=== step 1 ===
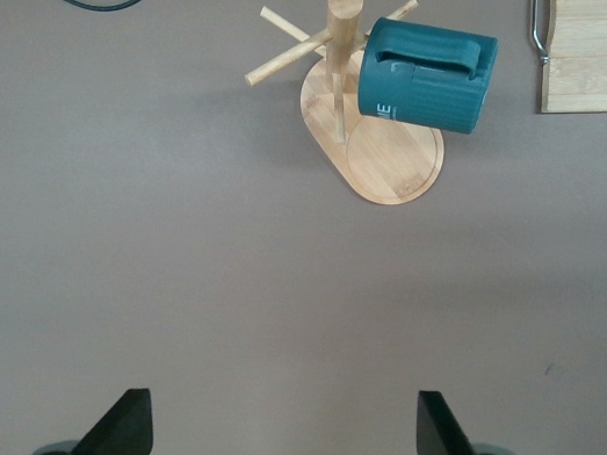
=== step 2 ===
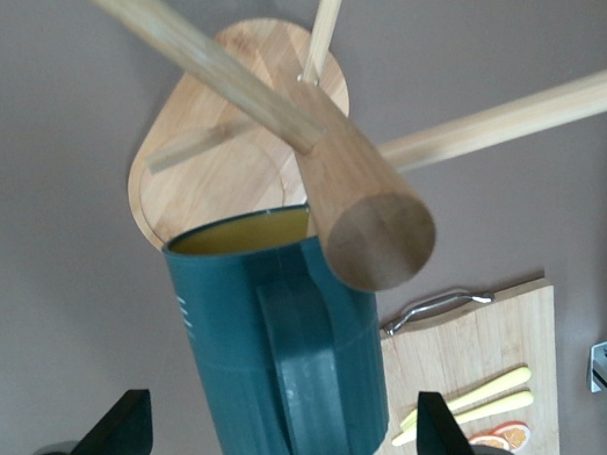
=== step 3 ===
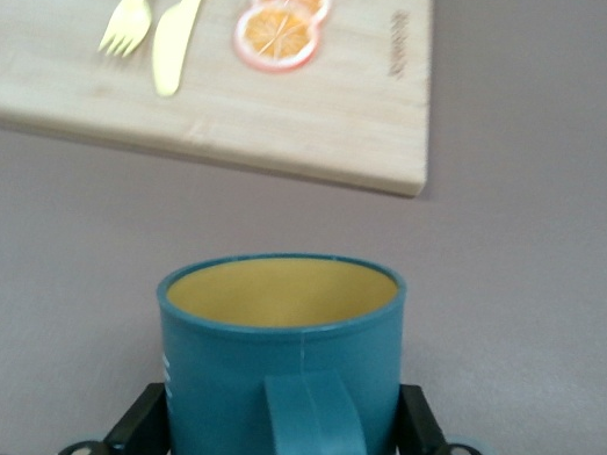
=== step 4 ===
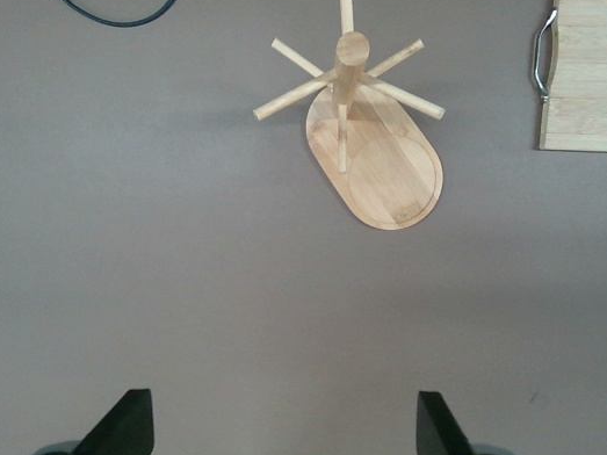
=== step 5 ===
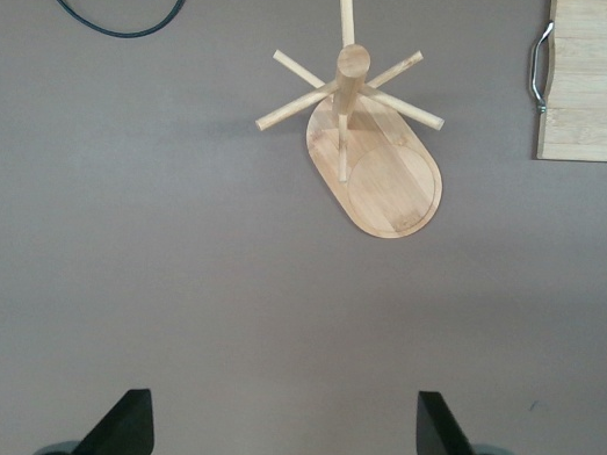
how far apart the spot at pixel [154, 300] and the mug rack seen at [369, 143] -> Around 38.0 cm, point to point.
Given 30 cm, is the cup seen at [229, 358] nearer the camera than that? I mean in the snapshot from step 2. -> yes
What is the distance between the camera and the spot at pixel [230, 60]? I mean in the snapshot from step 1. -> The camera is 60.3 cm from the spot at pixel [230, 60].
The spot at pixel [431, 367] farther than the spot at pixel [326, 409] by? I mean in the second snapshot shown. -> Estimated 35.3 cm.
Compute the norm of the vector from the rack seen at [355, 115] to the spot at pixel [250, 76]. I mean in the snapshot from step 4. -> The distance is about 15.3 cm.
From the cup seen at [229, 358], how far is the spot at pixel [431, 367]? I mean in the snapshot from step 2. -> The distance is about 39.3 cm.
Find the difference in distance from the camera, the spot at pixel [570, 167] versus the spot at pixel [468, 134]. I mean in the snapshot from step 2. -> 29.5 cm more distance.
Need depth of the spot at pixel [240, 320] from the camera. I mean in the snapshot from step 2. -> I'd estimate 13.9 cm.
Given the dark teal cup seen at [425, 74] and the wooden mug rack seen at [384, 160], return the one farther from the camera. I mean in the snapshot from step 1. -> The wooden mug rack is the farther one.
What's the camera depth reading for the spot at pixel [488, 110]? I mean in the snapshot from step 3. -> Its depth is about 32.9 cm.
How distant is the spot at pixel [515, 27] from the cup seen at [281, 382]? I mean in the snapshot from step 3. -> Roughly 38.7 cm.
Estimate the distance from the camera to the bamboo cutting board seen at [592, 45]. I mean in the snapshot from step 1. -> Estimated at 56.6 cm.
